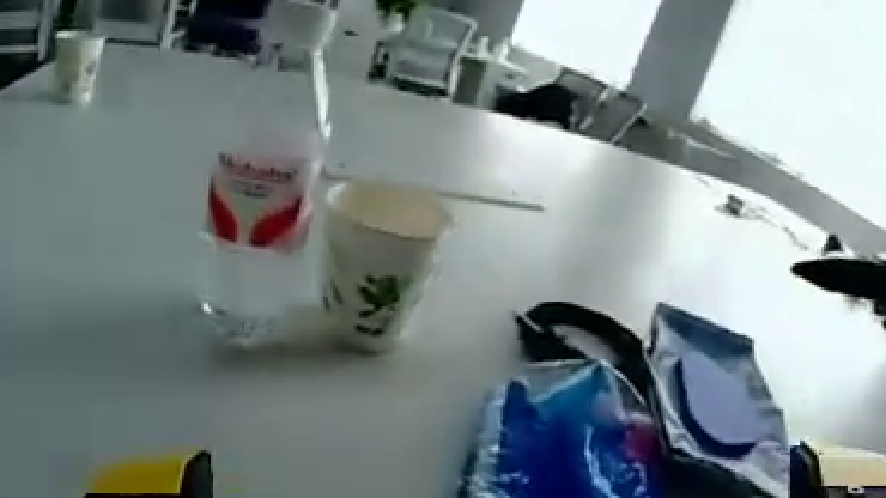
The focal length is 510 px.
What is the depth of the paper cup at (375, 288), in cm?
30.0
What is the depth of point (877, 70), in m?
1.836
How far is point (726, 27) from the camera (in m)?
2.569
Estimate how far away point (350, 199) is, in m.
0.284
